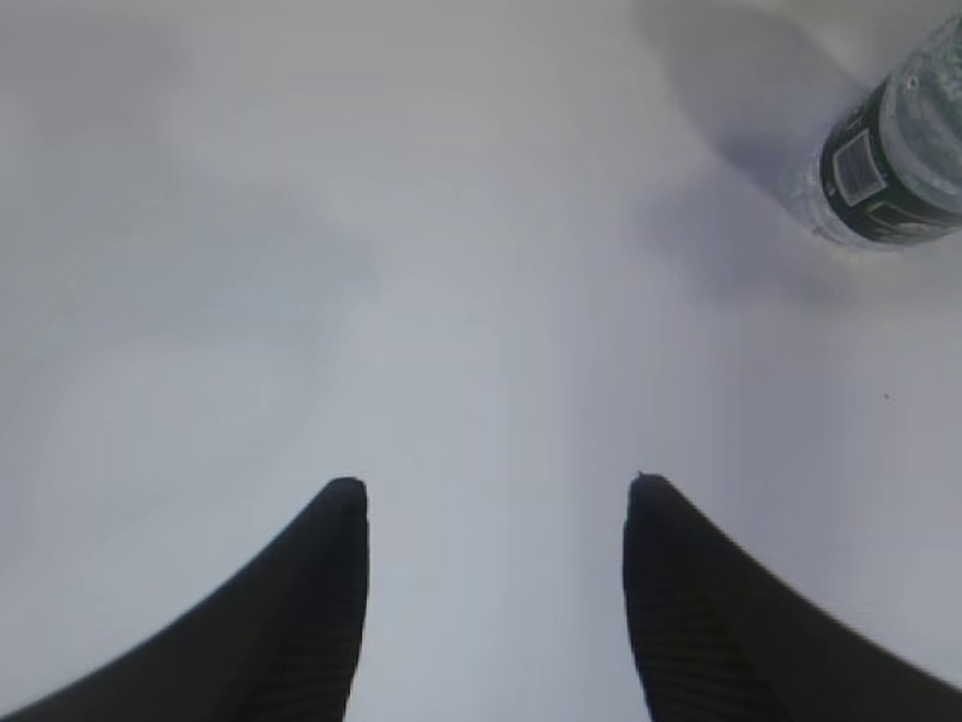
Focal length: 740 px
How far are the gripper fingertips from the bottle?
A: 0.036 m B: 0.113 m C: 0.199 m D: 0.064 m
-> C
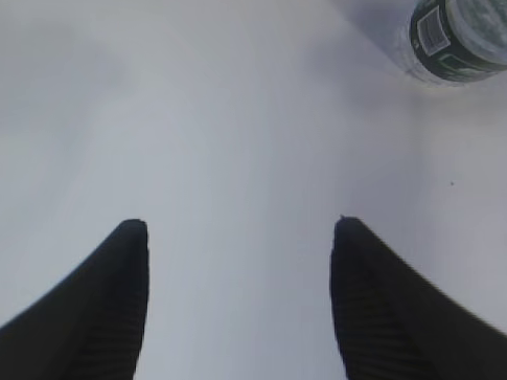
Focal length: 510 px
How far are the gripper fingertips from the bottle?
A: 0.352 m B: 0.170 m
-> B
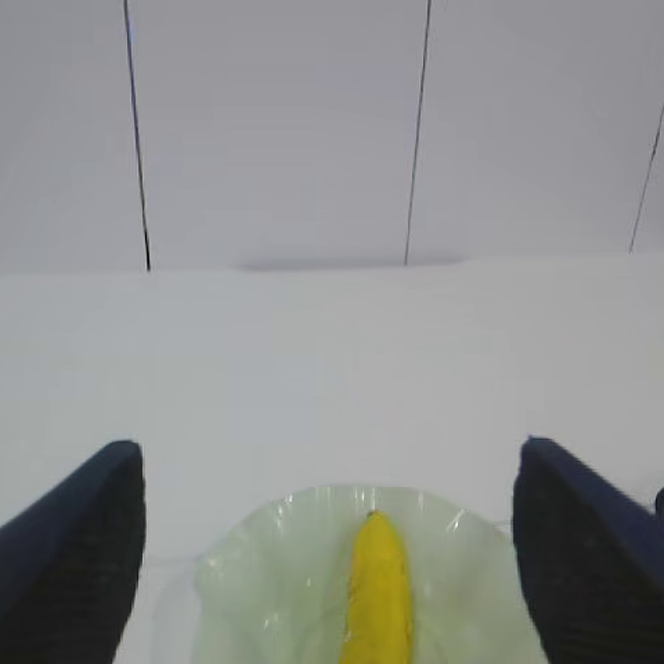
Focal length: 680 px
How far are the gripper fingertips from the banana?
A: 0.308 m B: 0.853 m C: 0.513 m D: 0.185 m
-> A
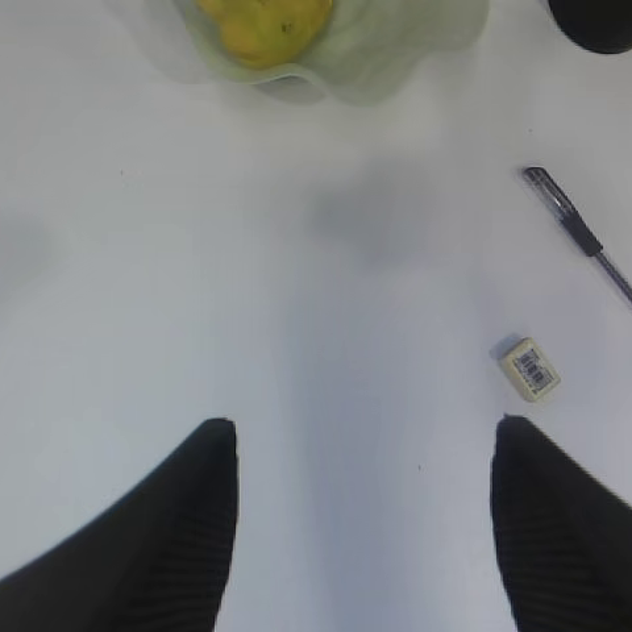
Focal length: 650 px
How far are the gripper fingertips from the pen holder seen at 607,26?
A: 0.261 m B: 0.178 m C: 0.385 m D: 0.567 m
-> C
